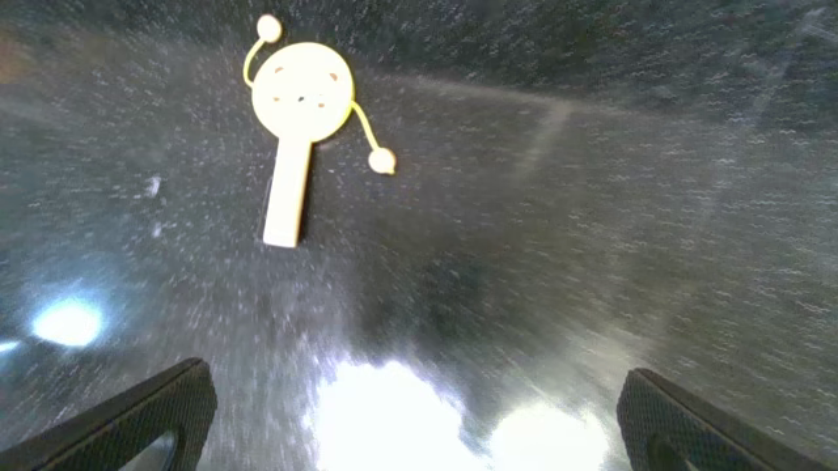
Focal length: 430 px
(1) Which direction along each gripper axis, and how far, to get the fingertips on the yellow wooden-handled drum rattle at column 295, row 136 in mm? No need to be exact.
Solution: Left by 58 mm, up by 23 mm, forward by 120 mm.
